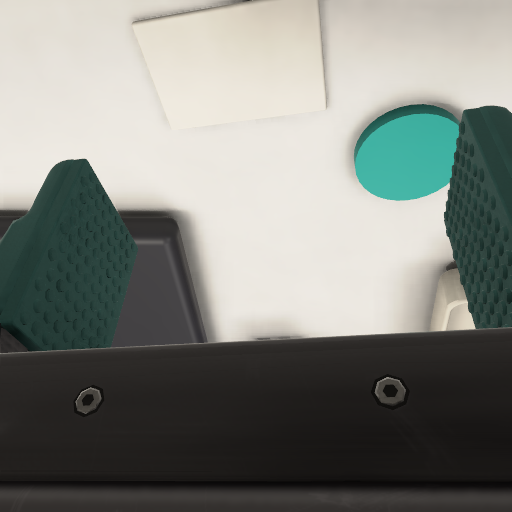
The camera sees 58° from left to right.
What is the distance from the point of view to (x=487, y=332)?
0.064 meters

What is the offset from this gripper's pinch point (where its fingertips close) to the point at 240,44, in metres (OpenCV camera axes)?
(-0.012, -0.074, 0.072)

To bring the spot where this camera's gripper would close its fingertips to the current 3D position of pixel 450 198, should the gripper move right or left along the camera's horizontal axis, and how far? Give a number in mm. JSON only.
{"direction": "right", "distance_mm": 47}

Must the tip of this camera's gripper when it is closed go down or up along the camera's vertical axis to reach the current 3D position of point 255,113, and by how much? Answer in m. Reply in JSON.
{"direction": "up", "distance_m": 0.052}

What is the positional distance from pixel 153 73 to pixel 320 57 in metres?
0.077

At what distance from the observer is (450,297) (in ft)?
0.966

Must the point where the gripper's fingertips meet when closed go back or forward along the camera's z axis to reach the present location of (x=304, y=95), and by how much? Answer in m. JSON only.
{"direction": "forward", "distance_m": 0.089}

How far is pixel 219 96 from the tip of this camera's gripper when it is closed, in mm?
110

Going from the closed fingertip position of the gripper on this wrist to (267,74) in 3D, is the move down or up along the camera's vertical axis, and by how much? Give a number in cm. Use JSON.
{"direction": "up", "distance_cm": 6.5}

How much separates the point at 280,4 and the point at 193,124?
0.072 metres

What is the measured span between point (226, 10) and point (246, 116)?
5.1 centimetres

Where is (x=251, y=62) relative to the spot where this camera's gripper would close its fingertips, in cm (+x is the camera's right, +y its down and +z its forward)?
(-0.7, -6.8, 7.8)

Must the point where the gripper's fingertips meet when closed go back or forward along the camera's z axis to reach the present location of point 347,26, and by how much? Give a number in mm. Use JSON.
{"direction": "forward", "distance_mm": 66}

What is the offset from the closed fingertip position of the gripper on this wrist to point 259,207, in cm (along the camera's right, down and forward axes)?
(-0.3, -1.1, 15.1)

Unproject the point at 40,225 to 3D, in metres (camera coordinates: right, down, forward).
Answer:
(-0.050, -0.007, 0.108)

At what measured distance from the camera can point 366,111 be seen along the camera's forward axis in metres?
0.227

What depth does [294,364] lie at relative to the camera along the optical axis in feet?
0.216

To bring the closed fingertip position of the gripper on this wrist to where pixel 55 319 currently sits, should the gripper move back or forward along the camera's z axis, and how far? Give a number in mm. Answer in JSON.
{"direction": "back", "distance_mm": 25}

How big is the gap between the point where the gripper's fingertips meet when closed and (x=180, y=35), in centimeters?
11.0

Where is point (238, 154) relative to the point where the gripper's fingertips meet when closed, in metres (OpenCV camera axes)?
(-0.014, -0.037, 0.121)
